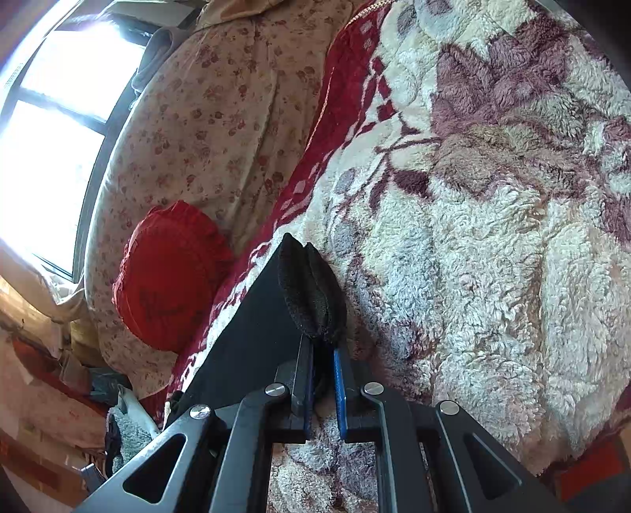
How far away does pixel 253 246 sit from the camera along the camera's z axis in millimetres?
343

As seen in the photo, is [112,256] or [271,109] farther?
[112,256]

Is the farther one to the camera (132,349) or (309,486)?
(132,349)

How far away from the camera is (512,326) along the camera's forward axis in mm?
67

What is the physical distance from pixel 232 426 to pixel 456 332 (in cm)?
9.2

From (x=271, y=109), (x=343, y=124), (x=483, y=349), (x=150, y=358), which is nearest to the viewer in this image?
(x=483, y=349)

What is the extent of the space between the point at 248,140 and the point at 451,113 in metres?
0.445

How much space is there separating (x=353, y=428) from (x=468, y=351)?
5.6 cm

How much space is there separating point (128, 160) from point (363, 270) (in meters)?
0.715

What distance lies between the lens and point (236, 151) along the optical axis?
0.459 meters

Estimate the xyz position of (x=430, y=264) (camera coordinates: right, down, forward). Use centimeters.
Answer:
(5.3, -0.7, 10.4)

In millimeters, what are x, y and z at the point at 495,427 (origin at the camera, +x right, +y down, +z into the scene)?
(70, 58, 62)

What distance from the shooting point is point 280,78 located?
1.266 feet

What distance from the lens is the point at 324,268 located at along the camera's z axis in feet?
0.488

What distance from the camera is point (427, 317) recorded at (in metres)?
0.100

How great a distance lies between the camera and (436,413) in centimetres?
6.3

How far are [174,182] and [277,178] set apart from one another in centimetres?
28.6

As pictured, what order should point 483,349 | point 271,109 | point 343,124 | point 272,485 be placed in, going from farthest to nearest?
point 271,109, point 343,124, point 272,485, point 483,349

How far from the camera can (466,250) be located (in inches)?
3.52

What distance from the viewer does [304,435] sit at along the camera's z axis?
2.53 inches

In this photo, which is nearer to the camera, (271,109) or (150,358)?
(271,109)

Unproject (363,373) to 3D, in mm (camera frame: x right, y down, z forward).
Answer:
(18, 36, 86)

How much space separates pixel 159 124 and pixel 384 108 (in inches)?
22.72
